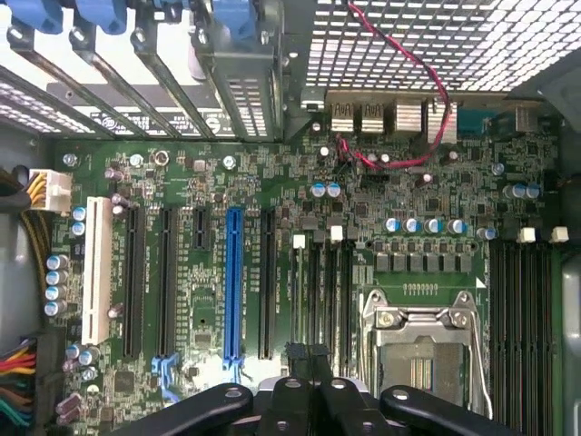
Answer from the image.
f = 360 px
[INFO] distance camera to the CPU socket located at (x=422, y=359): 21.8 cm
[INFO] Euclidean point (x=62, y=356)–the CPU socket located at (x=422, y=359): 21.8 cm
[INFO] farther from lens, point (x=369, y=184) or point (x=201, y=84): point (x=369, y=184)
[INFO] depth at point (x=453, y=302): 22.2 cm
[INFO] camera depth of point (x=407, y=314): 21.8 cm
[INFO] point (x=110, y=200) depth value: 21.5 cm
